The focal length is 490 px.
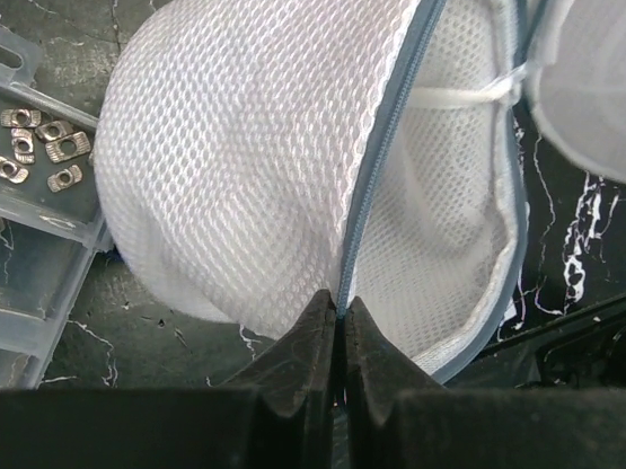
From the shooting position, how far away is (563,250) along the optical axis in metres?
0.388

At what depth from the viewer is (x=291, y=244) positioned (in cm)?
14.4

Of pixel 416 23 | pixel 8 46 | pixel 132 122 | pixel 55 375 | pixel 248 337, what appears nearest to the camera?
pixel 416 23

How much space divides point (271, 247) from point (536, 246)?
29.4cm

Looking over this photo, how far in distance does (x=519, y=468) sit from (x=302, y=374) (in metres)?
0.059

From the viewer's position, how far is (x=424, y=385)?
3.14 inches

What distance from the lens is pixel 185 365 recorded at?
0.279m

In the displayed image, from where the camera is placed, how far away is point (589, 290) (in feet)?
1.345

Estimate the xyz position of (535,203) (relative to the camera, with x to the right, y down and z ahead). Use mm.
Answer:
(172, -24, 366)

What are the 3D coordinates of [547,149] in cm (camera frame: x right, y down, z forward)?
(18.1, -6.6, 36.4)

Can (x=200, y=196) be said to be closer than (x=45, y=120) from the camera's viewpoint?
Yes

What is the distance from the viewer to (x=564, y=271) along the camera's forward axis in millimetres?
393

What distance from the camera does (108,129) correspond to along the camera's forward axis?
0.175 metres

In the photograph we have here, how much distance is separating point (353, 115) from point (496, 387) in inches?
13.03

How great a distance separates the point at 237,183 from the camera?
0.505 feet

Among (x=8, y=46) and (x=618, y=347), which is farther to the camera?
(x=618, y=347)

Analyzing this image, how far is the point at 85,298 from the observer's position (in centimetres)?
25.3

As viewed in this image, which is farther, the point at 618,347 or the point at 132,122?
the point at 618,347

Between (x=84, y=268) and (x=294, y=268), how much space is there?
0.391 ft

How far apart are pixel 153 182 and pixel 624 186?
404 millimetres

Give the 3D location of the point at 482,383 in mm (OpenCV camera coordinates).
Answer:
(135, 119, 376)

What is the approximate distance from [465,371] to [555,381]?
100mm

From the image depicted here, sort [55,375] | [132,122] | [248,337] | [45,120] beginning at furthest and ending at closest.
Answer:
1. [248,337]
2. [55,375]
3. [45,120]
4. [132,122]
